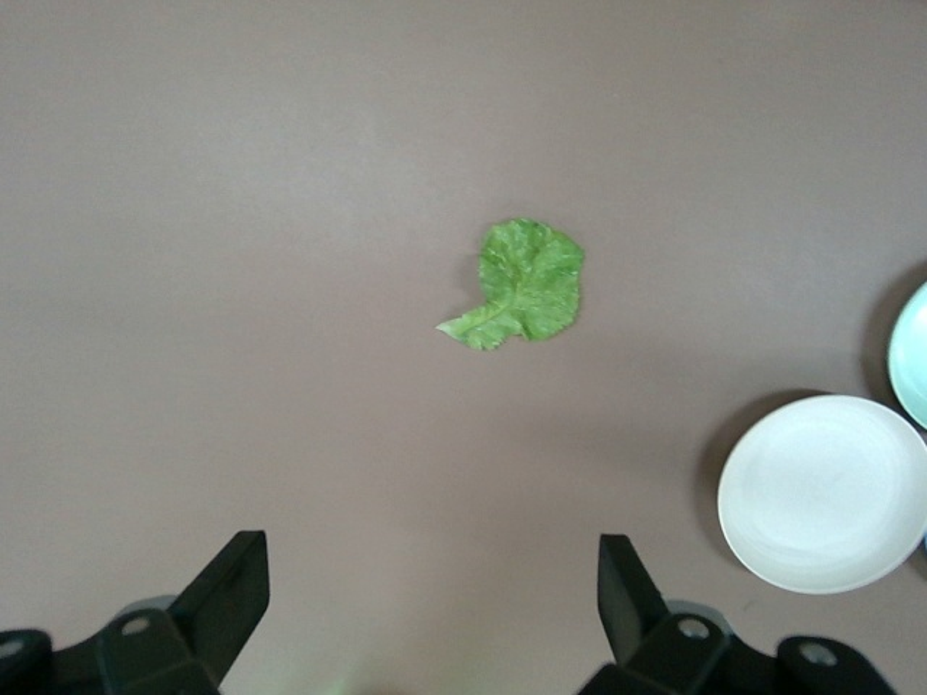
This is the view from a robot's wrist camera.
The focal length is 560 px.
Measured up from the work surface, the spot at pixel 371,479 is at 0mm.
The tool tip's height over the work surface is 464mm.
